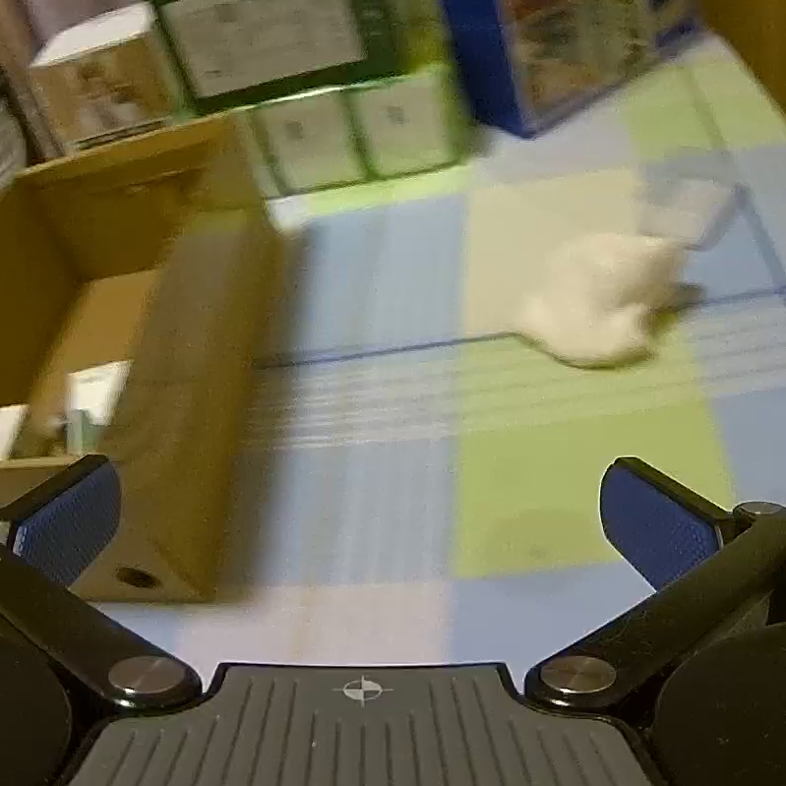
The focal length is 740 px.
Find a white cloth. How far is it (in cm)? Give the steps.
Pixel: (600, 291)
Endpoints: (571, 364), (624, 235)
Size in pixels = √((624 - 571)² + (364 - 235)²) = 139 px
Actual size ≈ 8.5 cm
Depth = focal length × actual size / size in pixels = 740 × 8.5 / 139 = 45.3 cm
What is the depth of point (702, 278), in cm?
46.3
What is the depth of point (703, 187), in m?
0.534
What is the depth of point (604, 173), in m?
0.584
